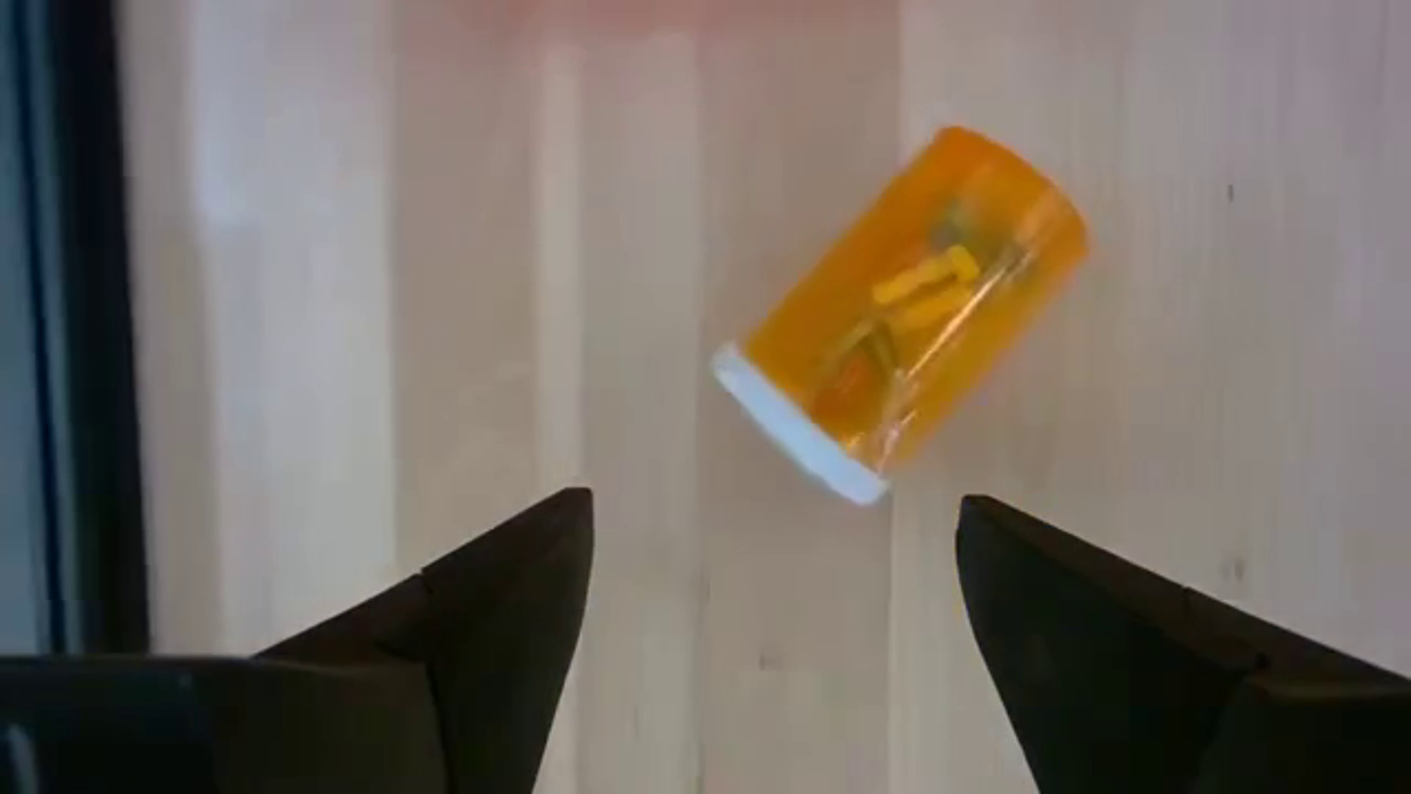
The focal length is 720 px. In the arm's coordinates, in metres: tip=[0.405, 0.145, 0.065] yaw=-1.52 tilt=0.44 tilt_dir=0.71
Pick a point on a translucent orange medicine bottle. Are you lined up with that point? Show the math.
Translucent orange medicine bottle: at (849, 373)
Going straight down, the gripper lands at: (834, 479)
Offset right in the image ≈ 0.008 m
Offset up in the image ≈ 0.025 m
Image right, in the arm's axes = (cos(yaw), sin(yaw)) = (cos(-1.52), sin(-1.52)) = (0.051, -0.999)
Image up, in the arm's axes = (-sin(yaw), cos(yaw)) = (0.999, 0.051)
Move = offset right × image right + offset up × image up = 0.008 × (0.051, -0.999) + 0.025 × (0.999, 0.051) = (0.025, -0.007) m
Goal = tip + move = (0.405, 0.145) + (0.025, -0.007) = (0.430, 0.138) m
Length of the move = √(0.025² + (-0.007)²) = 0.026 m
Lined up (within 0.02 m)? 0.026 ≥ 0.02, so no
